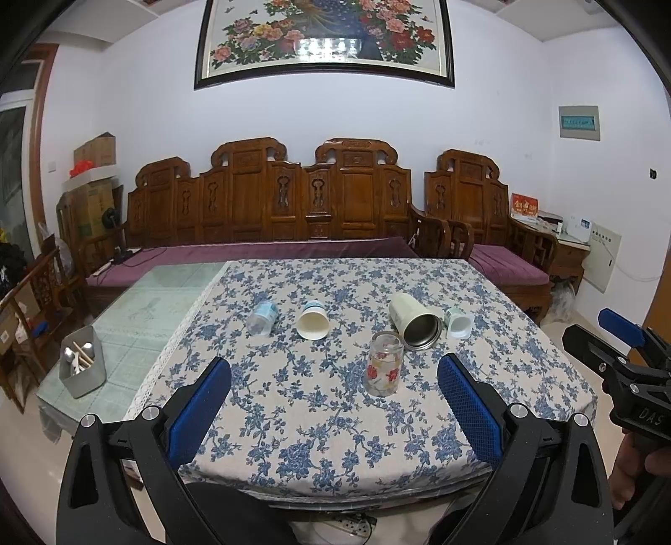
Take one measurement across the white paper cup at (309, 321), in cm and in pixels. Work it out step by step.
Actual size: about 7.3 cm
Edges: (295, 327), (326, 316)
Apparent size = sqrt((326 - 295)^2 + (327 - 316)^2) = 33 px
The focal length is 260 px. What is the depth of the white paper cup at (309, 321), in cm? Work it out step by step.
Depth = focal length * actual size / apparent size = 260 * 7.3 / 33 = 57.5 cm
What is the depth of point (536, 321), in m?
1.24
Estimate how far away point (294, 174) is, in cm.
151.0
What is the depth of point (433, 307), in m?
0.68
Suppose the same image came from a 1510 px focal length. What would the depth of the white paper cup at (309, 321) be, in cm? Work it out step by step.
Depth = focal length * actual size / apparent size = 1510 * 7.3 / 33 = 334.0 cm
